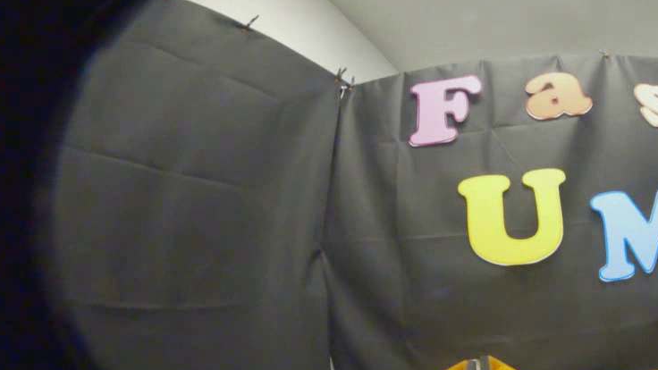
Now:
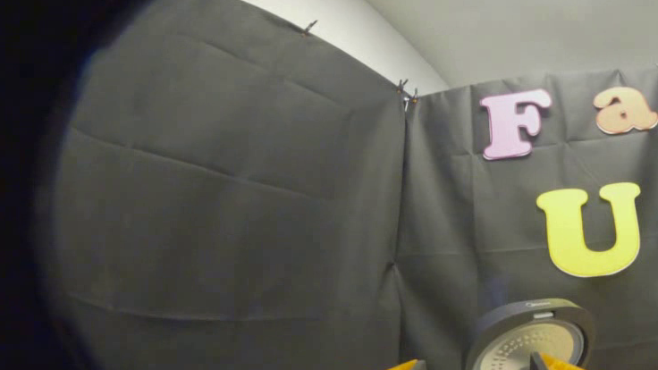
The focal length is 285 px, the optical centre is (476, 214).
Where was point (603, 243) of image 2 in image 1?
[525, 230]
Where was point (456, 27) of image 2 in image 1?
[408, 13]
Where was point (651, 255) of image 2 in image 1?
[578, 243]
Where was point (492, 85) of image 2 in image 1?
[425, 72]
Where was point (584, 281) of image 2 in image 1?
[505, 269]
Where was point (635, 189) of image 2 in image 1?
[560, 175]
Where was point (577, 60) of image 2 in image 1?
[529, 47]
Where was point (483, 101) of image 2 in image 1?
[414, 88]
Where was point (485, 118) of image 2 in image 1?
[414, 105]
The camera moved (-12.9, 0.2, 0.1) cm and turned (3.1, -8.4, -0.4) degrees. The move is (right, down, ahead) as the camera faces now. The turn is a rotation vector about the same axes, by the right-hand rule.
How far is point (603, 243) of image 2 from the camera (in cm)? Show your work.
Match in image 1: (525, 230)
Lens distortion: too large to triangulate
Depth by eye ≈ 83.8 cm
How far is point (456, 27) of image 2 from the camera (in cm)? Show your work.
Match in image 1: (408, 13)
Lens distortion: too large to triangulate
Depth by eye ≈ 218.6 cm
